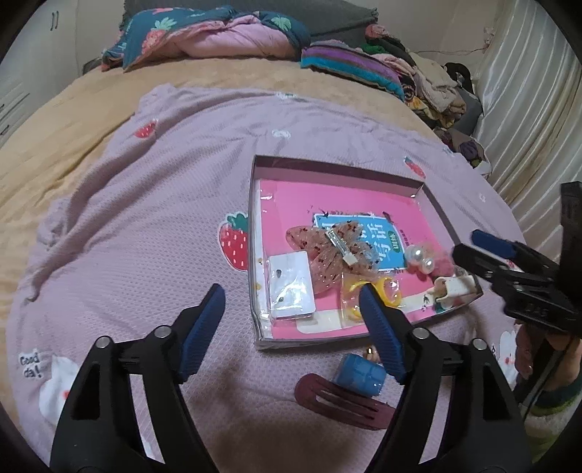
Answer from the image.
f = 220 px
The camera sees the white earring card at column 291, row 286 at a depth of 20 centimeters.
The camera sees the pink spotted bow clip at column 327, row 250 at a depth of 22 centimeters.
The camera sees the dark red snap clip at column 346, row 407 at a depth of 15 centimeters.
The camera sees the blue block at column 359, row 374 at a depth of 16 centimeters.
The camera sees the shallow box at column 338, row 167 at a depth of 31 centimeters.
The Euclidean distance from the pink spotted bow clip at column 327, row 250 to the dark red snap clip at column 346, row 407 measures 16 centimeters.
